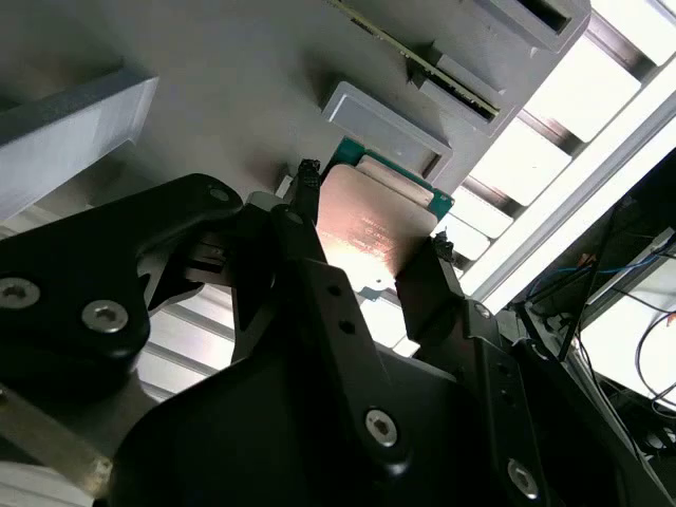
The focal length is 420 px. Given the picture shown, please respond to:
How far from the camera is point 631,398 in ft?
4.783

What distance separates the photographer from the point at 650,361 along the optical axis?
4.156 feet

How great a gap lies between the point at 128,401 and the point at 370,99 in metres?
0.143

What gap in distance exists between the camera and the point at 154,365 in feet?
0.931

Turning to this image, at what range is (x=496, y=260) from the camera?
23.3 cm

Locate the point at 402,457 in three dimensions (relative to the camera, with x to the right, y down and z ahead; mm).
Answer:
(10, 30, 60)

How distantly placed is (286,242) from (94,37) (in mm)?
143

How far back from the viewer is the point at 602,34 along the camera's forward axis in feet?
0.564

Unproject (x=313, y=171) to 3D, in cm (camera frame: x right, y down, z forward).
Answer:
(-0.8, -2.7, 14.0)

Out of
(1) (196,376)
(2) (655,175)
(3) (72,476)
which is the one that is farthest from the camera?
(2) (655,175)

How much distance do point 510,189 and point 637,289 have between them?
116.4cm

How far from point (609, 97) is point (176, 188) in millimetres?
189

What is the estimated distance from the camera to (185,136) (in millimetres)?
192

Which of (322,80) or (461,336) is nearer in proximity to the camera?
(461,336)

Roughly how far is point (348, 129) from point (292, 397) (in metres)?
0.133

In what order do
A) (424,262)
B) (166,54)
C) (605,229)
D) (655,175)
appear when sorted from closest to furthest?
(424,262) → (166,54) → (655,175) → (605,229)

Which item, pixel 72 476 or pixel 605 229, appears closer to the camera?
pixel 72 476

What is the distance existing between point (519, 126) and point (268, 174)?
0.389ft

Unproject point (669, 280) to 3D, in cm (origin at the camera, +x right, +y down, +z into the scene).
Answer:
(88.0, 7.6, 109.4)

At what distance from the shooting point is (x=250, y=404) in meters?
0.065

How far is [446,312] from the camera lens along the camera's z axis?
0.419ft

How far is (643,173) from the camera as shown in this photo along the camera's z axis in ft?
0.669

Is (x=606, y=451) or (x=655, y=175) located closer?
(x=606, y=451)
